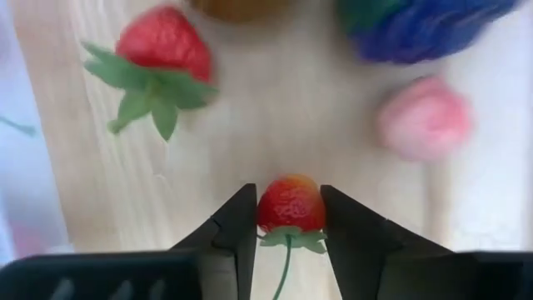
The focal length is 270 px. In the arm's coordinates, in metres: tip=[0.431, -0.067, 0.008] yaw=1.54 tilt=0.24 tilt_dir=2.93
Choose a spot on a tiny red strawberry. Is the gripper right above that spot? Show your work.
Tiny red strawberry: pixel (290, 202)
Going straight down, the gripper lands at: (293, 199)
Error right in the picture ≈ -0.003 m
Error up in the picture ≈ 0.003 m
Picture right, in the arm's axes = (cos(yaw), sin(yaw)) = (cos(1.54), sin(1.54)) = (0.031, 1.000)
Picture up, in the arm's axes = (-sin(yaw), cos(yaw)) = (-1.000, 0.031)
Move = error right · picture right + error up · picture up = -0.003 · (0.031, 1.000) + 0.003 · (-1.000, 0.031) = (-0.003, -0.003) m
New position = tip + move = (0.431, -0.067) + (-0.003, -0.003) = (0.428, -0.070) m
Distance to move = √((-0.003)² + (-0.003)²) = 0.004 m
Lined up (within 0.02 m)? 0.004 < 0.02, so yes
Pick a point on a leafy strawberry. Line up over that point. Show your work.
Leafy strawberry: pixel (162, 46)
Going straight down, the gripper lands at: (293, 199)
Error right in the picture ≈ -0.043 m
Error up in the picture ≈ 0.054 m
Picture right, in the arm's axes = (cos(yaw), sin(yaw)) = (cos(1.54), sin(1.54)) = (0.031, 1.000)
Picture up, in the arm's axes = (-sin(yaw), cos(yaw)) = (-1.000, 0.031)
Move = error right · picture right + error up · picture up = -0.043 · (0.031, 1.000) + 0.054 · (-1.000, 0.031) = (-0.055, -0.041) m
New position = tip + move = (0.431, -0.067) + (-0.055, -0.041) = (0.376, -0.108) m
Distance to move = √((-0.055)² + (-0.041)²) = 0.069 m
Already lined up (within 0.02 m)? 0.069 ≥ 0.02, so no
